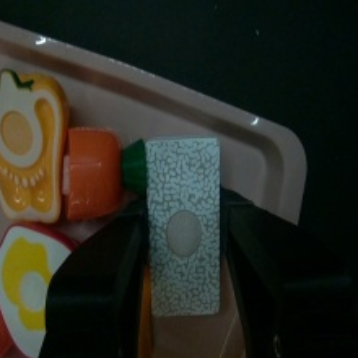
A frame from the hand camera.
**Question:** Which sits in front relative to the camera, the speckled grey-green rice block at (183, 241) or the spot at (96, 305)? Answer in a sentence.
**Answer:** Between the speckled grey-green rice block at (183, 241) and the spot at (96, 305), the lens is nearest to the spot at (96, 305).

**Question:** Which sits in front relative to the camera, the spot at (180, 193) or the spot at (227, 174)? Answer in a sentence.
**Answer:** Between the spot at (180, 193) and the spot at (227, 174), the lens is nearest to the spot at (180, 193).

**Question:** Which sits in front relative to the camera, the spot at (54, 174) or the spot at (279, 251)? Answer in a sentence.
**Answer:** Between the spot at (54, 174) and the spot at (279, 251), the lens is nearest to the spot at (279, 251).

**Question:** Need depth of the spot at (36, 230) from the camera. Give it in cm. Answer in a sentence.
**Answer:** The z-distance from the camera to the spot at (36, 230) is 13.7 cm.

**Question:** For this image, determine the depth of the spot at (201, 56). Give it in cm. Answer in a sentence.
**Answer:** In camera coordinates, the spot at (201, 56) has a depth of 14.7 cm.

**Question:** What distance separates the speckled grey-green rice block at (183, 241) from the spot at (279, 251), in cm? Answer in a sentence.
**Answer:** A straight line from the speckled grey-green rice block at (183, 241) to the spot at (279, 251) would be 5.5 cm long.

**Question:** Calculate the distance from the spot at (36, 230) to the spot at (54, 174). Give it in cm. Answer in a sentence.
**Answer:** Measured in 3D, the distance from the spot at (36, 230) to the spot at (54, 174) is 2.8 cm.

**Question:** What's the distance between the spot at (227, 174) and the spot at (96, 305), in cm? Answer in a sentence.
**Answer:** The distance from the spot at (227, 174) to the spot at (96, 305) is 10.0 cm.

